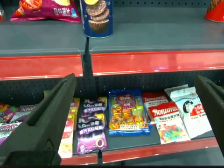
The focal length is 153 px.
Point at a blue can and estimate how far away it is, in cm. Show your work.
Position in the image: (98, 16)
Edge pixels: (82, 19), (113, 19)
Apparent span = 113 − 82 = 31 px
Physical span ≈ 6.2 cm
Distance from the camera = focal length × physical span / apparent span = 153 × 6.2 / 31 = 30.6 cm
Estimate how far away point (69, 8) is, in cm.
36.9
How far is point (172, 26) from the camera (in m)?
0.392
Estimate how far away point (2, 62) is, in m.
0.259
